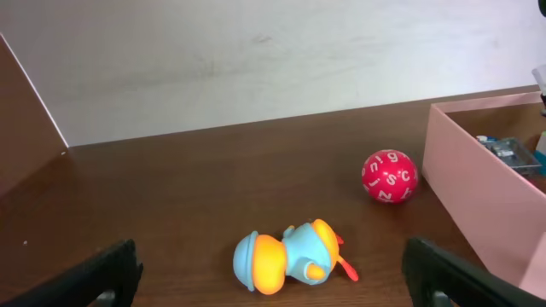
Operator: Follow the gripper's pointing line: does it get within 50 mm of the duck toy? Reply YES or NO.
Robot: NO
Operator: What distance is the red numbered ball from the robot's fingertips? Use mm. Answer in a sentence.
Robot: Measured from the fingertips, the red numbered ball is 260 mm away.
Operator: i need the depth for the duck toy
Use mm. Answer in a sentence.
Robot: As far as I can tell, the duck toy is 249 mm from the camera.
